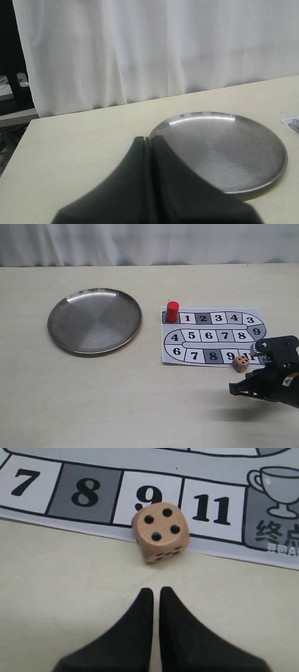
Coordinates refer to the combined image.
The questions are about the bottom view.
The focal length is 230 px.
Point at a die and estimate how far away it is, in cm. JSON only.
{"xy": [160, 532], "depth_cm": 13.0}
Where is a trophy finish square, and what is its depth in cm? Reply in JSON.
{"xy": [276, 513], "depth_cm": 16.4}
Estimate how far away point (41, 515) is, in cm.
16.3
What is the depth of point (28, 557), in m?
0.15
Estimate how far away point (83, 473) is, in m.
0.17
